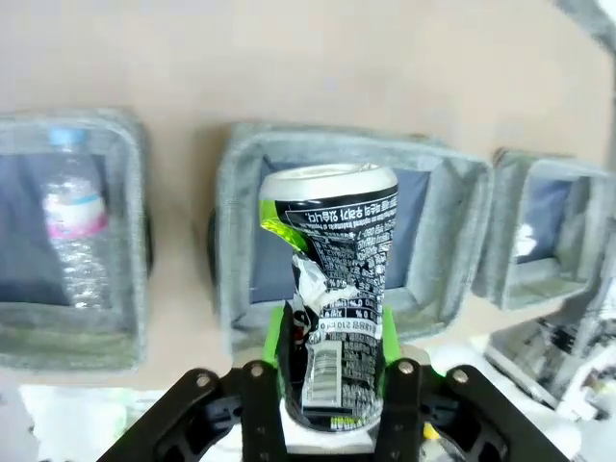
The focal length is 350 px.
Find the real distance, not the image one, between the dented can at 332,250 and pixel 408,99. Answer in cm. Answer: 30.7 centimeters
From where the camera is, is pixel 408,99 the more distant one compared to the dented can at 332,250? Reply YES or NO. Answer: YES
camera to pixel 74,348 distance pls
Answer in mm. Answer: 279 millimeters
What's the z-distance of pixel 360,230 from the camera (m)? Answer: 0.120 meters
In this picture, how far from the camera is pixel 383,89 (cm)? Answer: 34.9 centimeters
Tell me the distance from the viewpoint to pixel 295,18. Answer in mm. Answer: 292 millimeters
